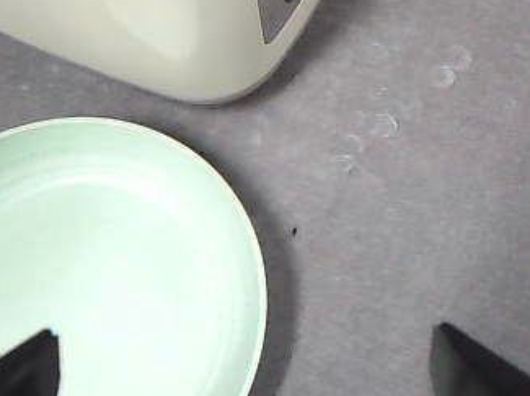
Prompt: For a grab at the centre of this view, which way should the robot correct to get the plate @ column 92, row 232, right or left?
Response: left

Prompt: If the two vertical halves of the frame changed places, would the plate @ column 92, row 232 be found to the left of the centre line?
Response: no

